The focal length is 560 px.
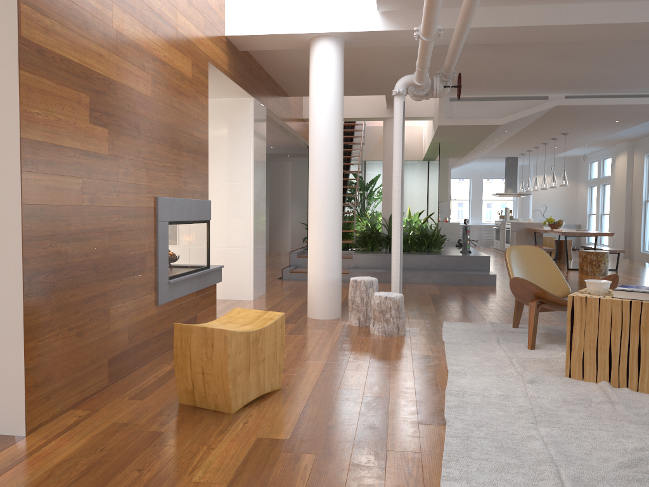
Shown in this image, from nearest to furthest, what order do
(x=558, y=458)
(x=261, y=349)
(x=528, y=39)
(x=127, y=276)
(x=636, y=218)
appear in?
(x=558, y=458) → (x=261, y=349) → (x=127, y=276) → (x=528, y=39) → (x=636, y=218)

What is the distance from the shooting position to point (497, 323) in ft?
16.8

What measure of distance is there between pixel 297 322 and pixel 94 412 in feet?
8.23

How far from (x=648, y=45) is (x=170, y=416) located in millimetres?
5696

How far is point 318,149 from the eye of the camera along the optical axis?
5.21 meters

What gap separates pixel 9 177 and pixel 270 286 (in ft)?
17.2

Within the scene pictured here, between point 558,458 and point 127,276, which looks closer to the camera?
point 558,458

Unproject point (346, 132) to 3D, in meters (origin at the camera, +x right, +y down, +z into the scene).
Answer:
(0.51, -2.49, 12.65)

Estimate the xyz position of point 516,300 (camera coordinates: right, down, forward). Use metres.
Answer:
(1.67, 0.50, 4.89)

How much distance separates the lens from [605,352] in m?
3.28

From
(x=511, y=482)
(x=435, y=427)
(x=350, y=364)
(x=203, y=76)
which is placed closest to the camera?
(x=511, y=482)

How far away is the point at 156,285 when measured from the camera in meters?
3.80

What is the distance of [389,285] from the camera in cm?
788

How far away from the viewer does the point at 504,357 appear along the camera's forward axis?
3858mm

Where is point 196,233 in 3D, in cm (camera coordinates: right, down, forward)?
(-104, -8, 454)

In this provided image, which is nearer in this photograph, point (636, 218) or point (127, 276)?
point (127, 276)

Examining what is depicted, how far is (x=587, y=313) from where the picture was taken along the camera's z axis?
3332mm

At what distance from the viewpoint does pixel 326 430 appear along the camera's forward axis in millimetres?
2591

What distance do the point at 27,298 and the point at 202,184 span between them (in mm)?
2319

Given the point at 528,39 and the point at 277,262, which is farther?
the point at 277,262

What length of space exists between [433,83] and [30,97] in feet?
13.0

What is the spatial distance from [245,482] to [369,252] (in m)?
7.04

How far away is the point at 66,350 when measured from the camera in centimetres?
278
